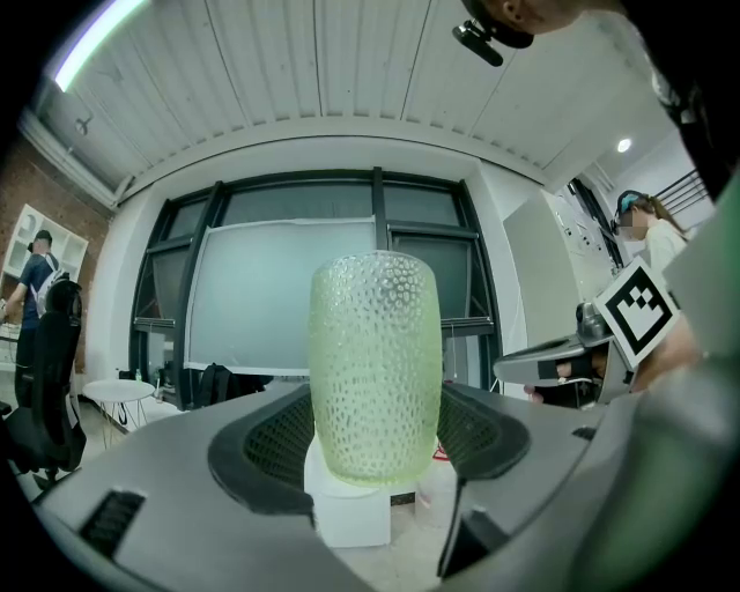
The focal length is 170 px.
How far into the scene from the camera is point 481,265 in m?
1.342

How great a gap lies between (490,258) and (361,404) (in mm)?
1636

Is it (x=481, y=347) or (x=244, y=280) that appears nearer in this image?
(x=244, y=280)

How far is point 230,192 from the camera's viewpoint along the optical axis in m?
1.443

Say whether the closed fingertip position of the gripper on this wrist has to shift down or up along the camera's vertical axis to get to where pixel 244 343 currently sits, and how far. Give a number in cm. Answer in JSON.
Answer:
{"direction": "down", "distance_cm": 29.9}

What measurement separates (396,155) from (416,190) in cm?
42.3

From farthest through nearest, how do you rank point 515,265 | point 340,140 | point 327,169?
point 327,169 → point 340,140 → point 515,265

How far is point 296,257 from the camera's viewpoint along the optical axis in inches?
51.17

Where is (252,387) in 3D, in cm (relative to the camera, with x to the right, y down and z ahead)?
(-89.1, 68.6, 108.2)

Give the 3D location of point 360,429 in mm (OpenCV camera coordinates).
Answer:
(-5, 54, 62)

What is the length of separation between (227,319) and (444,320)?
165.8 centimetres

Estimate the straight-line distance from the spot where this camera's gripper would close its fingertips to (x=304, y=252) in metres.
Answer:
1.377

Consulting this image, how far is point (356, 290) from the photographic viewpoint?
70mm

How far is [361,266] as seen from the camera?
7.2cm

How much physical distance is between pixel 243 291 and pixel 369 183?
153.3cm

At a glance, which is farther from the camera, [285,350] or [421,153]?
[421,153]

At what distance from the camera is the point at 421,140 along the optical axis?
4.099 ft

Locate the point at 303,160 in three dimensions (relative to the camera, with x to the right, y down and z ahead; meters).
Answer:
(-0.636, -1.289, 1.339)

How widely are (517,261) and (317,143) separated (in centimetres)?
187.2

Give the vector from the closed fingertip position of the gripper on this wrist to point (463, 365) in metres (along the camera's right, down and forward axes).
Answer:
(0.906, 0.636, 1.453)

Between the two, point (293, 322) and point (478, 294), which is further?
point (478, 294)

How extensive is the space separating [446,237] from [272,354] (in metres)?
1.675

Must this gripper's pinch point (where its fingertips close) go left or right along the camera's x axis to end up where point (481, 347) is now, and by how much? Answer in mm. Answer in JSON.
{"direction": "right", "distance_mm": 968}

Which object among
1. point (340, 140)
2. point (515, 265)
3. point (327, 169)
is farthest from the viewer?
point (327, 169)

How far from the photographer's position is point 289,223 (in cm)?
135.9

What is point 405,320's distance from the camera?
2.68 inches

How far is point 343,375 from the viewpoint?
0.065m
